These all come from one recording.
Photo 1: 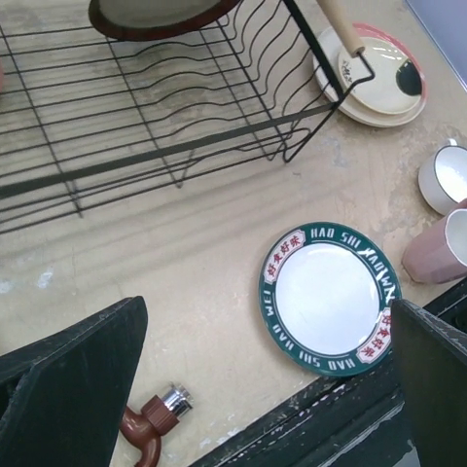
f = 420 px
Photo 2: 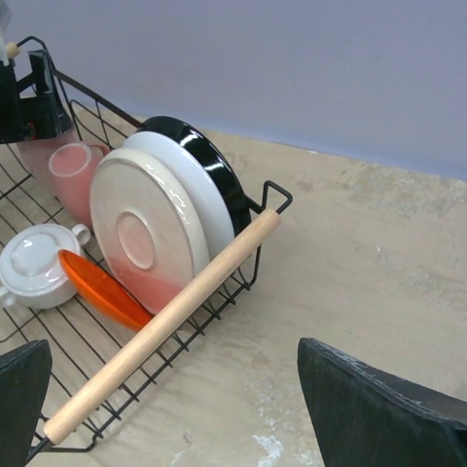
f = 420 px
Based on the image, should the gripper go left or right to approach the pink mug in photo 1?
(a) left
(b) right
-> b
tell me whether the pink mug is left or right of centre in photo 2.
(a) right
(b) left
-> b
